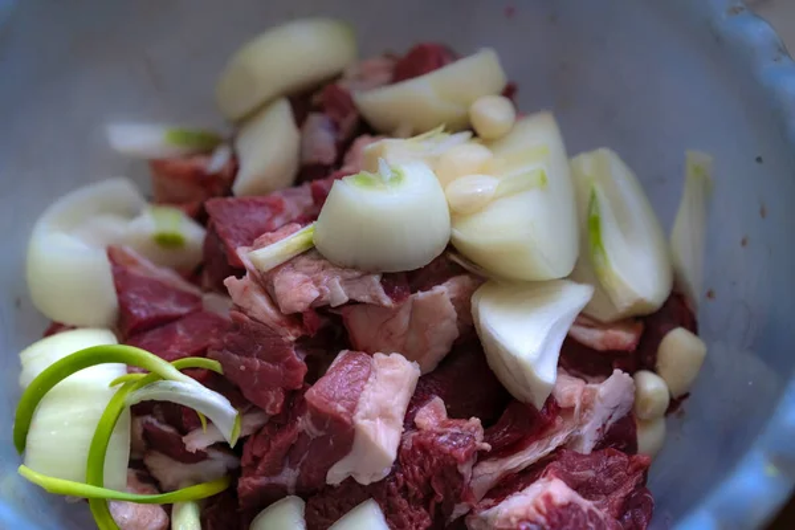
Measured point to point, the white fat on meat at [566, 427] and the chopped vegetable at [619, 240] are 7.2 cm apart.
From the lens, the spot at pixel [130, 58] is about 48.3 cm away.
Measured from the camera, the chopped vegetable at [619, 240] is 41.8 cm away.
